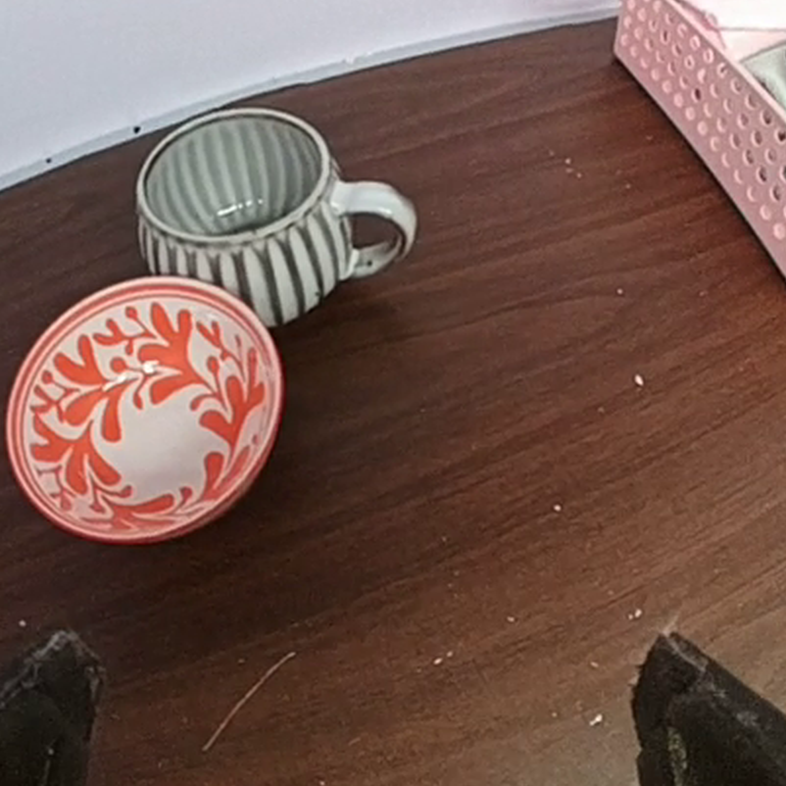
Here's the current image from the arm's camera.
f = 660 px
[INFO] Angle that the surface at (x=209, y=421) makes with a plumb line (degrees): 74°
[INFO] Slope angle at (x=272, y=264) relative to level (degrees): 75°
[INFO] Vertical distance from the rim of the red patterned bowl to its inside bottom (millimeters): 45 millimetres
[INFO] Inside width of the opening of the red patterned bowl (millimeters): 106 millimetres
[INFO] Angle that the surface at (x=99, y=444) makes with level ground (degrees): 32°
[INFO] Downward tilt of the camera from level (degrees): 62°
